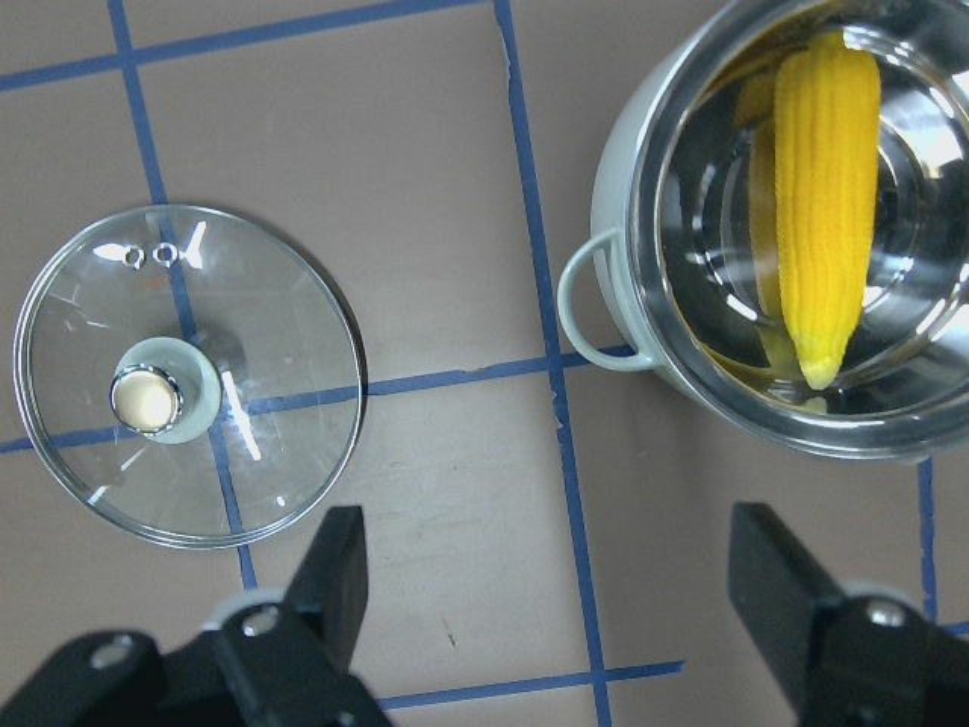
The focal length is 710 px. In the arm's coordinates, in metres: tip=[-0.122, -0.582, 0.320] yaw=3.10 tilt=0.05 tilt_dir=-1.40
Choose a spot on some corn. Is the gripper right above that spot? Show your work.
Corn: pixel (825, 90)
Spot straight below the gripper: (530, 343)
Gap right in the picture ≈ 0.146 m
Gap up in the picture ≈ 0.140 m
Picture right, in the arm's axes = (cos(yaw), sin(yaw)) = (cos(3.10), sin(3.10)) = (-0.999, 0.042)
Picture up, in the arm's axes = (-sin(yaw), cos(yaw)) = (-0.042, -0.999)
Move = gap right × picture right + gap up × picture up = 0.146 × (-0.999, 0.042) + 0.140 × (-0.042, -0.999) = (-0.152, -0.134) m
Target = tip + move = (-0.122, -0.582) + (-0.152, -0.134) = (-0.274, -0.716) m
Length of the move = √((-0.152)² + (-0.134)²) = 0.203 m
Lined up (within 0.02 m)? 0.203 ≥ 0.02, so no
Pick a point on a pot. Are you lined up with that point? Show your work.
Pot: pixel (688, 200)
Spot straight below the gripper: (530, 343)
Gap right in the picture ≈ 0.092 m
Gap up in the picture ≈ 0.091 m
Picture right, in the arm's axes = (cos(yaw), sin(yaw)) = (cos(3.10), sin(3.10)) = (-0.999, 0.042)
Picture up, in the arm's axes = (-sin(yaw), cos(yaw)) = (-0.042, -0.999)
Move = gap right × picture right + gap up × picture up = 0.092 × (-0.999, 0.042) + 0.091 × (-0.042, -0.999) = (-0.096, -0.087) m
Target = tip + move = (-0.122, -0.582) + (-0.096, -0.087) = (-0.218, -0.669) m
Length of the move = √((-0.096)² + (-0.087)²) = 0.130 m
Lined up (within 0.02 m)? 0.130 ≥ 0.02, so no
